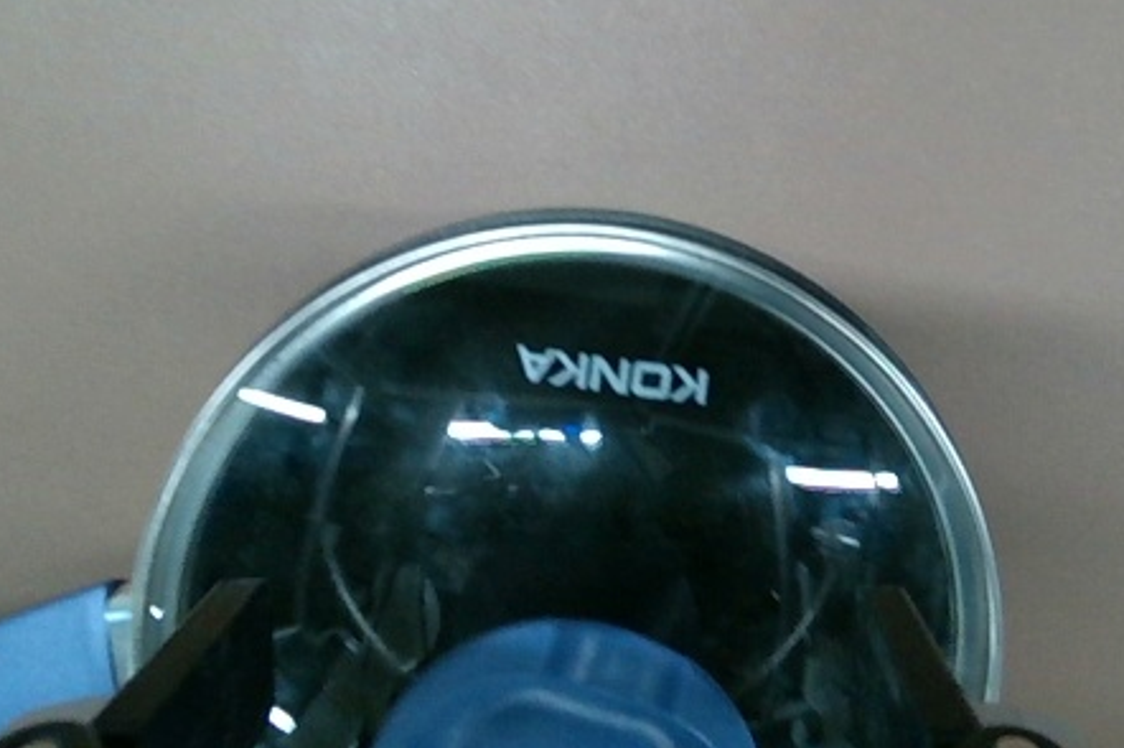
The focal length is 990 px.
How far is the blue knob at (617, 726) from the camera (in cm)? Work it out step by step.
True size ~ 5.5 cm
Edge pixels: (385, 726), (746, 726)
Apparent size = 746 - 385 = 361 px
Distance = focal length * true size / apparent size = 990 * 5.5 / 361 = 15.1 cm
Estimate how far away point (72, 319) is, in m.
0.27
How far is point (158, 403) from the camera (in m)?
0.28
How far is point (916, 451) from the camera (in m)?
0.20
